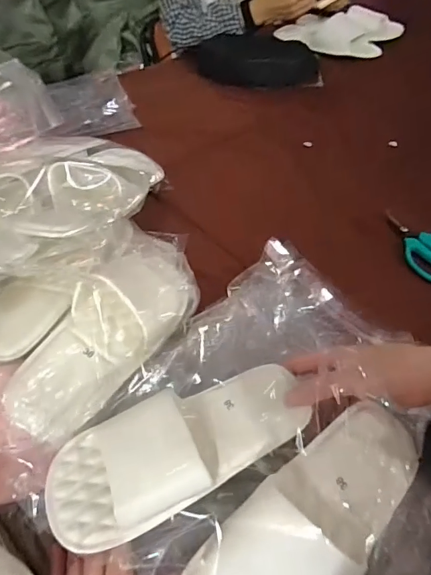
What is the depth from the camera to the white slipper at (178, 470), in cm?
35.9
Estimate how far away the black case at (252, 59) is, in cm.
93.3
